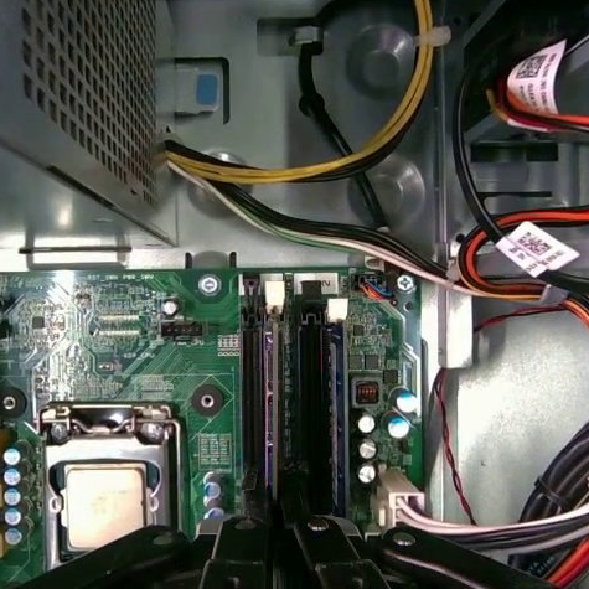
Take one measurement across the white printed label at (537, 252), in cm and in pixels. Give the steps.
Actual span ≈ 1.3 cm
Opposite edges: (509, 234), (560, 267)
Apparent span = √((560 - 509)² + (267 - 234)²) = 61 px
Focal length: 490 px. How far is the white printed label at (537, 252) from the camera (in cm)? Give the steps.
Distance from the camera = focal length · actual span / apparent span = 490 · 1.3 / 61 = 10.4 cm
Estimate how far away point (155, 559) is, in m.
0.096
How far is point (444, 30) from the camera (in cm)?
13.0
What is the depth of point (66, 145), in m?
0.076
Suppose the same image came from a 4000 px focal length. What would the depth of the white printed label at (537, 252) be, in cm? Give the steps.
Distance from the camera = focal length · actual span / apparent span = 4000 · 1.3 / 61 = 85.2 cm
